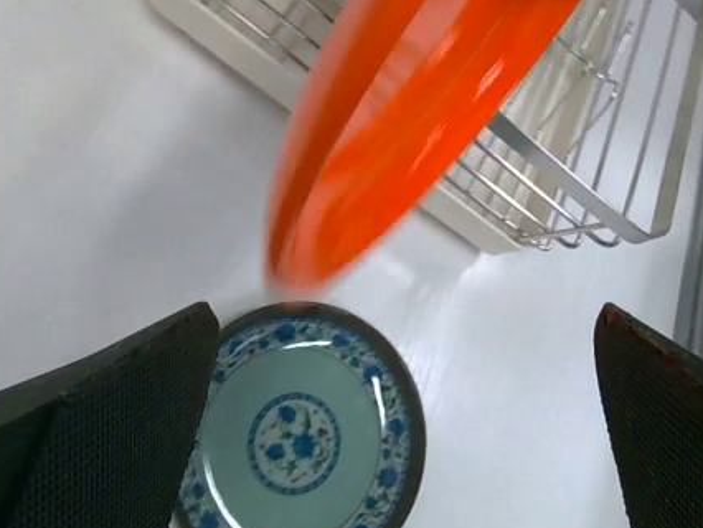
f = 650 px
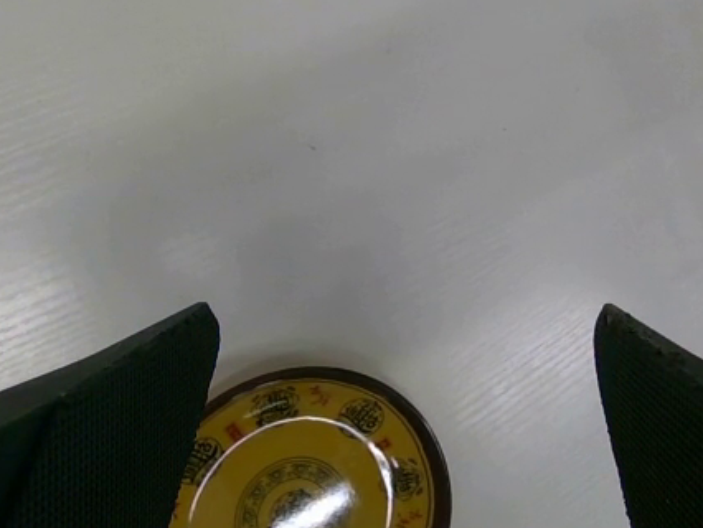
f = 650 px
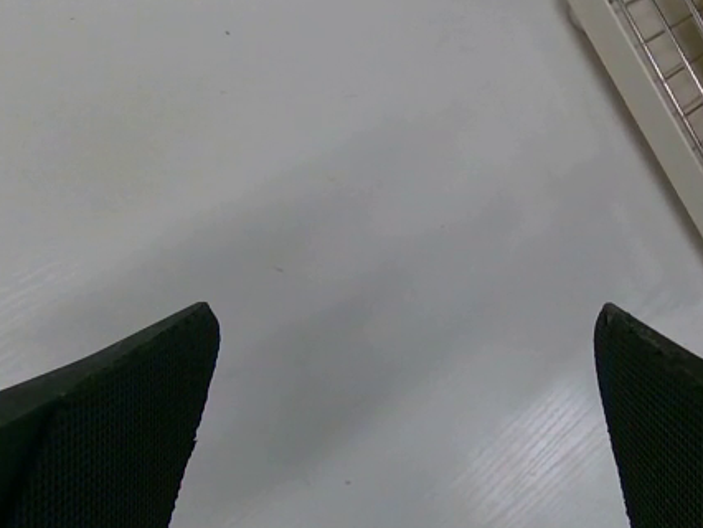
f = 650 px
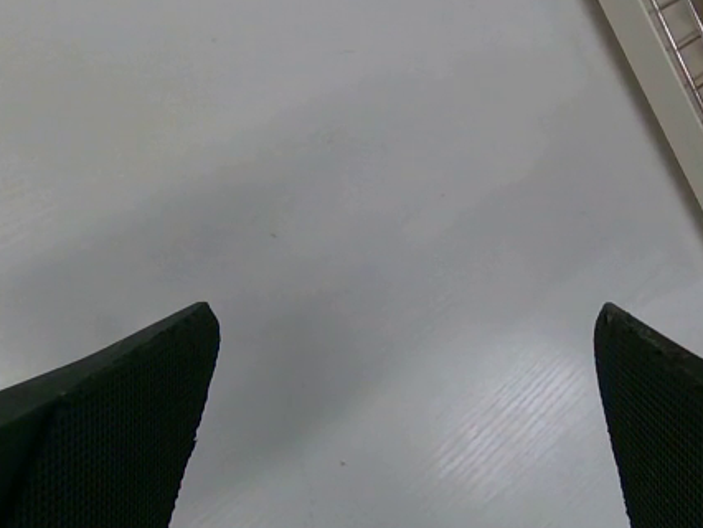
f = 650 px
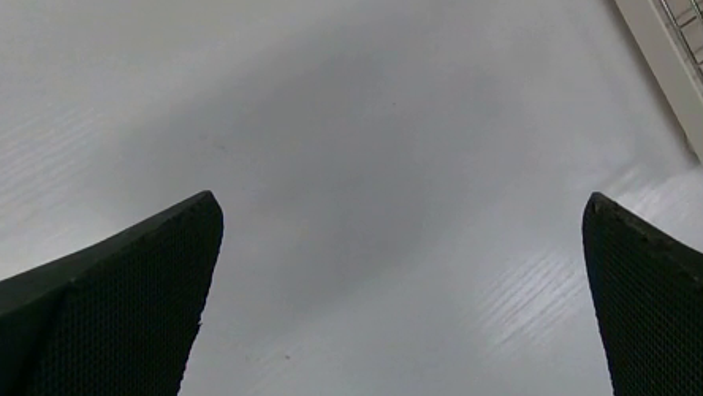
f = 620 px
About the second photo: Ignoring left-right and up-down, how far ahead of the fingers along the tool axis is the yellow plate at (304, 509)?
It's 1.4 cm.
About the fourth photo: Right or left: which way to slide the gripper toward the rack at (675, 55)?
Right!
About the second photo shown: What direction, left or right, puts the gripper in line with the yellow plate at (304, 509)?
The yellow plate at (304, 509)? left.
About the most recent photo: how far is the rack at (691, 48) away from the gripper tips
Roughly 38.3 cm.
